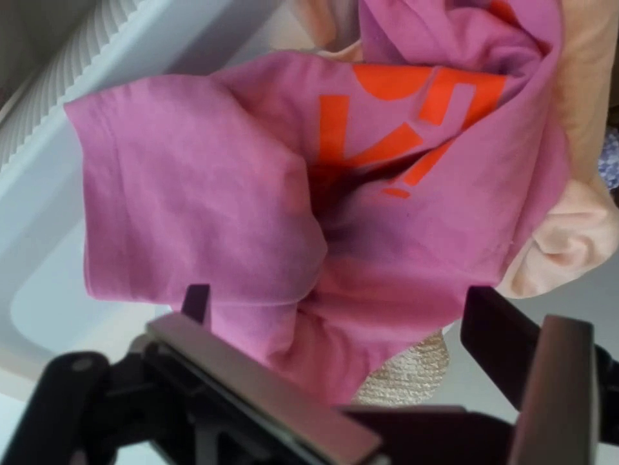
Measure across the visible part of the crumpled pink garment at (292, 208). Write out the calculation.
Real size ~ 20.0 cm
Edges: (86, 233), (566, 176)
Size in the image = sqrt((566 - 86)**2 + (233 - 176)**2) = 483 px
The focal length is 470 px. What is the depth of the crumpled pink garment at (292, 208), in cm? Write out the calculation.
Depth = focal length * real size / size in the image = 470 * 20.0 / 483 = 19.5 cm
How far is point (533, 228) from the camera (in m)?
0.210
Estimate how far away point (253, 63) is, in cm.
18.7
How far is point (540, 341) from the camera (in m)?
0.111
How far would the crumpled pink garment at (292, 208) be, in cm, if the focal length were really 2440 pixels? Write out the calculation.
Depth = focal length * real size / size in the image = 2440 * 20.0 / 483 = 101.0 cm
